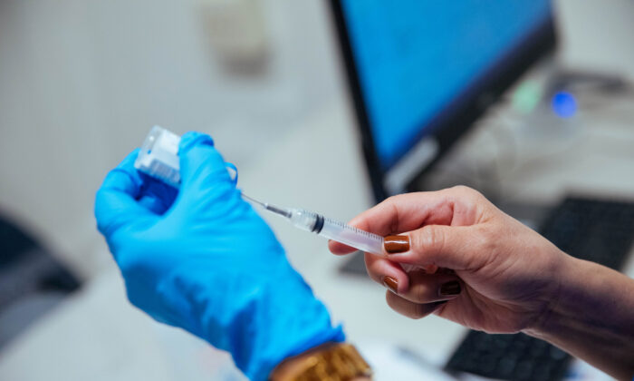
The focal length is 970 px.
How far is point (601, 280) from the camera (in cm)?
68.1
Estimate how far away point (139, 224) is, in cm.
57.9
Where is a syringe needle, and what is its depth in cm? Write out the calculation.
Pixel: (269, 207)
Edge pixels: (242, 195), (291, 215)
Span in the image = √((291 - 242)² + (215 - 195)²) = 53 px
Real span ≈ 3.4 cm
Distance = focal length × real span / span in the image = 970 × 3.4 / 53 = 62.2 cm
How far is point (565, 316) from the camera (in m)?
0.690
